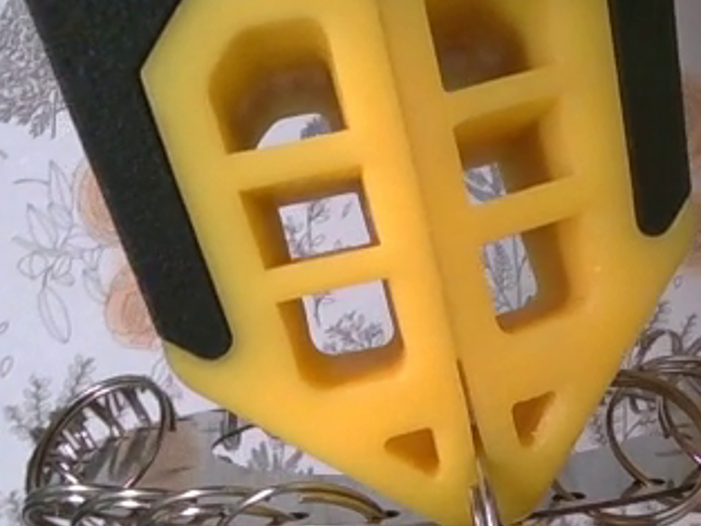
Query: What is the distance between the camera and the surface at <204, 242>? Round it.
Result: 0.08 meters
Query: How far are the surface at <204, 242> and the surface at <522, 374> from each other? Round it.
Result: 0.03 meters
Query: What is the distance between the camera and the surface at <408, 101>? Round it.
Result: 0.08 meters
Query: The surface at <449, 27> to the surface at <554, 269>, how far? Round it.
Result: 0.03 meters
